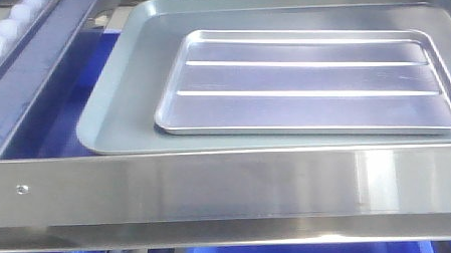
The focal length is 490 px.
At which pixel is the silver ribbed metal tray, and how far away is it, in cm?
(217, 81), 43.3 cm
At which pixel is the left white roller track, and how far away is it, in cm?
(33, 1), 61.3 cm
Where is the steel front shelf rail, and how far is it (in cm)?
(394, 193), 35.3 cm
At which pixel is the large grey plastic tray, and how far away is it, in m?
(186, 68), 0.451 m
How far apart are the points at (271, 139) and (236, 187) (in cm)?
4.4
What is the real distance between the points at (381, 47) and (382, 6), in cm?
8.9
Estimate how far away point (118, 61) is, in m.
0.451
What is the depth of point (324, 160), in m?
0.337
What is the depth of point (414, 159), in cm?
33.7
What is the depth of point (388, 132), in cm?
37.2
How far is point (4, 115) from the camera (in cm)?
38.1
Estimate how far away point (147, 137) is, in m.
0.379
